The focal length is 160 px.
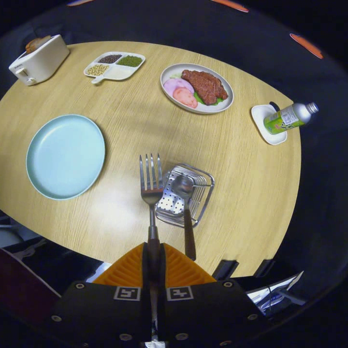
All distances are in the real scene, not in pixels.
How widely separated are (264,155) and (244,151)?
69 millimetres

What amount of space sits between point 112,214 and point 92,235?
7.3 centimetres

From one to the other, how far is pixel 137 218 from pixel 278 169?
400 millimetres

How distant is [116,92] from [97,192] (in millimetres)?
279

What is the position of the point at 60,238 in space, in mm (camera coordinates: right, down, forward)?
(-252, 166, 262)

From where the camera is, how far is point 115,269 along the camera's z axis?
8.4 cm

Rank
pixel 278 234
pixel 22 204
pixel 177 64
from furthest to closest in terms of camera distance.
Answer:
pixel 278 234 → pixel 177 64 → pixel 22 204

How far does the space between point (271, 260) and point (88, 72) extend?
828 mm

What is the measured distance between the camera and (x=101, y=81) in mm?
321

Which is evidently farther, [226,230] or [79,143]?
[226,230]

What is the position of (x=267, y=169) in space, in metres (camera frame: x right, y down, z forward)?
(0.254, -0.017, 0.375)

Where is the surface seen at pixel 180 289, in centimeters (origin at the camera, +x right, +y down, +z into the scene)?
(0.6, 6.8, 6.0)

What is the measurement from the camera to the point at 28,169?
24.1cm

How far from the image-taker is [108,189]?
0.298m

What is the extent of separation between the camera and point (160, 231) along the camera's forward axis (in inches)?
12.22

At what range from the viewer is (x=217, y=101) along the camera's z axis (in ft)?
1.161

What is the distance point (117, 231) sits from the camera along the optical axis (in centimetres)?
29.2

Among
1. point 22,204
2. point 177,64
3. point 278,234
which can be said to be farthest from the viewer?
point 278,234

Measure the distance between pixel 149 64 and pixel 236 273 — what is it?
728 millimetres

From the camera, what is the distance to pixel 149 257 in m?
0.108

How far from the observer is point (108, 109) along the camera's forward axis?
1.040 feet

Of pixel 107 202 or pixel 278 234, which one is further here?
pixel 278 234

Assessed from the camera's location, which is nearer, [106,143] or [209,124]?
[106,143]
